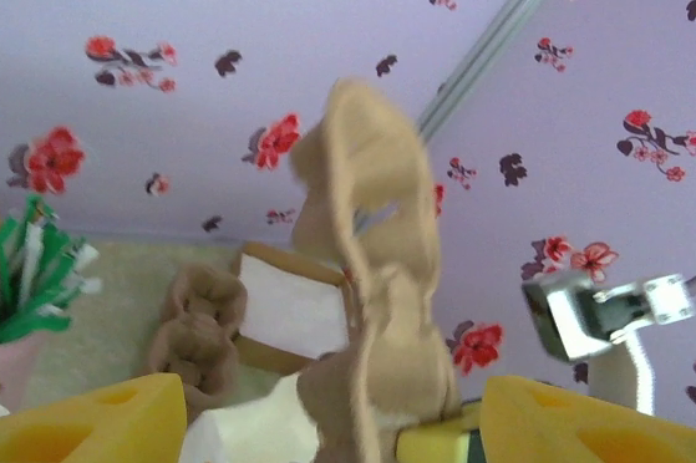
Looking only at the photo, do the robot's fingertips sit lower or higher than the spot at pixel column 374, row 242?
Lower.
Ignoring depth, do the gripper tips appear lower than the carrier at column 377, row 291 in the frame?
Yes.
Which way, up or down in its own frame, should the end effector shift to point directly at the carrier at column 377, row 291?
Down.
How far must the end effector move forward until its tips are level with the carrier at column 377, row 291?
9.9 centimeters.
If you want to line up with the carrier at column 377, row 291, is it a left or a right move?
Right.
